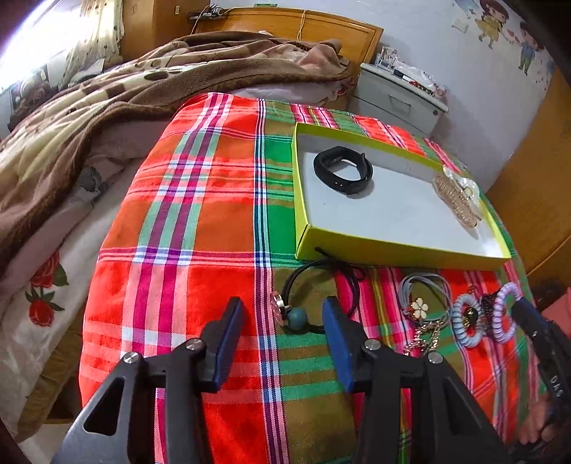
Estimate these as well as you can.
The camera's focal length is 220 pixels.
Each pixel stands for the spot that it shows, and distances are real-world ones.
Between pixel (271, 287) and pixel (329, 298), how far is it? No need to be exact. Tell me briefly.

Straight line: 4 centimeters.

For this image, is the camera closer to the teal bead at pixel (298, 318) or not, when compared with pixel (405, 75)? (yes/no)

yes

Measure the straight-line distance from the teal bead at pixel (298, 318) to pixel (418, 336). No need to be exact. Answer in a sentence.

It's about 9 centimeters.

